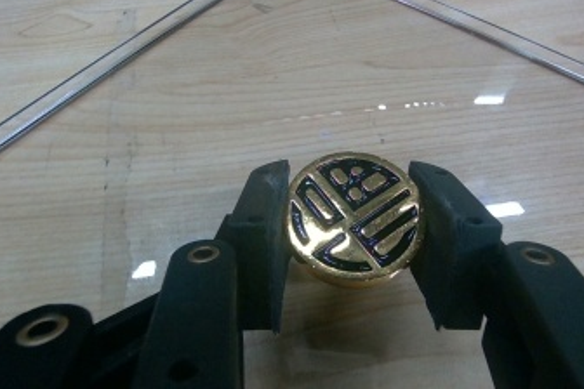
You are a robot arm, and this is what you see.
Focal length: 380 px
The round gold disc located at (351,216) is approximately 2.6 cm in width.
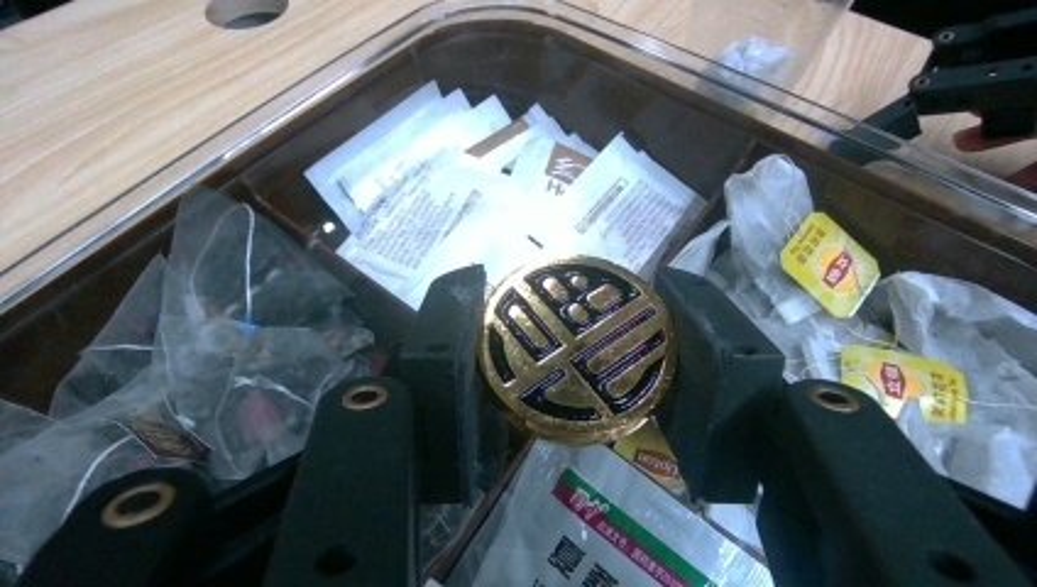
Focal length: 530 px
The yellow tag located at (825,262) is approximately 3.1 cm in width.
